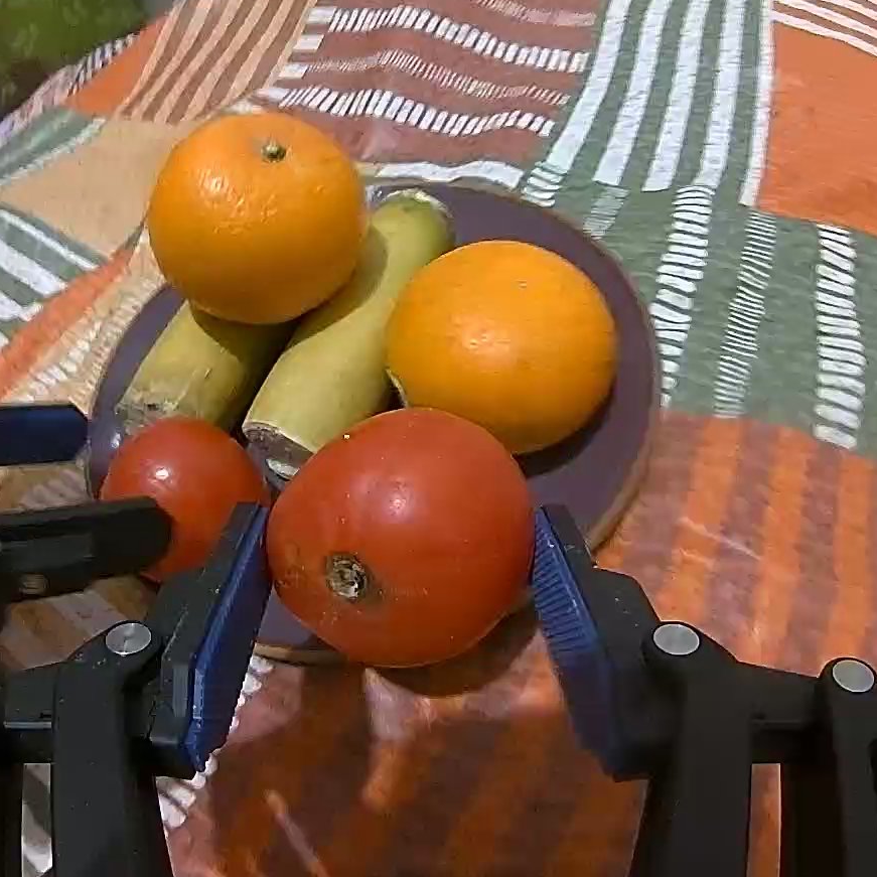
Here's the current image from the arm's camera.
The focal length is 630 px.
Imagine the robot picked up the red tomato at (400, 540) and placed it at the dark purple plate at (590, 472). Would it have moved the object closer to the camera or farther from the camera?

Farther

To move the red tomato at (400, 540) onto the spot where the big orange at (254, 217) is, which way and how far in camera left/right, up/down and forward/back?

Left: 38 mm; up: 68 mm; forward: 60 mm

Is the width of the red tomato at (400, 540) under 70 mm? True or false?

True

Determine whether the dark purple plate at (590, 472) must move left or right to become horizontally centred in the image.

Left

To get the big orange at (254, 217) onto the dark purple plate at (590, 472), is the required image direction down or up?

Down

